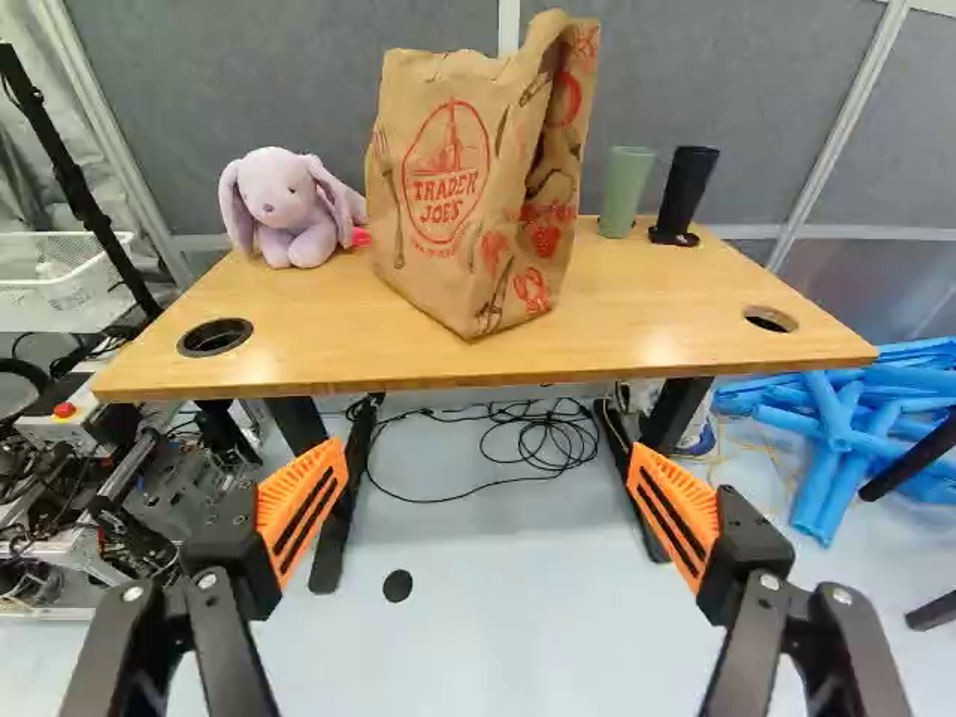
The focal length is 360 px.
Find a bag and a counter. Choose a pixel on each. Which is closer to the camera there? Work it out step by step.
Bag: pixel (474, 193), depth ≈ 46.1 cm
Counter: pixel (657, 330), depth ≈ 53.3 cm
Compare the depths: 46.1 < 53.3
Closer: bag
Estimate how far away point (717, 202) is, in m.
0.982
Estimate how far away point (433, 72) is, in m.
0.481
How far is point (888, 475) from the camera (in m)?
1.047
